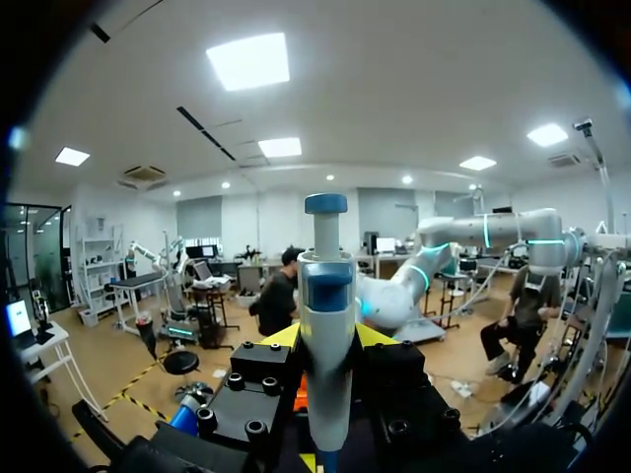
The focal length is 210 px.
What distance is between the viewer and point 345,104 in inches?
73.23

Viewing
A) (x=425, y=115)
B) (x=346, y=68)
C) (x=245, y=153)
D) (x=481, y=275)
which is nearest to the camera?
(x=346, y=68)

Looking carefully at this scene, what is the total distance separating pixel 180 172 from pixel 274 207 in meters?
2.48

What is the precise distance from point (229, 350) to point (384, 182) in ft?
15.64

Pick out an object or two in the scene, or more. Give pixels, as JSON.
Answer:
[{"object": "pipette", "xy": [325, 366]}]

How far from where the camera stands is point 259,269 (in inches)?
152.56

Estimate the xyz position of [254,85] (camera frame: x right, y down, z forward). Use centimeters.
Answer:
(-61.0, -139.0, 132.7)

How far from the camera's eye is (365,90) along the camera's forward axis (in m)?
1.58

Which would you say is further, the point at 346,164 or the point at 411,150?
the point at 346,164

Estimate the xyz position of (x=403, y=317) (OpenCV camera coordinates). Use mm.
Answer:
(143, 131, 350)

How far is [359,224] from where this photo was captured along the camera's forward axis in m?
5.45

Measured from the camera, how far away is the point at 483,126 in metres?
1.82

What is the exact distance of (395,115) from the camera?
2.03 metres

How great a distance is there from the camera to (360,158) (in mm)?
3582

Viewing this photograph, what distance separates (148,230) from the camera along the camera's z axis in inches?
152.87

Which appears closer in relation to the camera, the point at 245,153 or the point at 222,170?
the point at 245,153

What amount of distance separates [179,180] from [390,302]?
14.868 ft

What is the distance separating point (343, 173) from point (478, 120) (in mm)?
2890
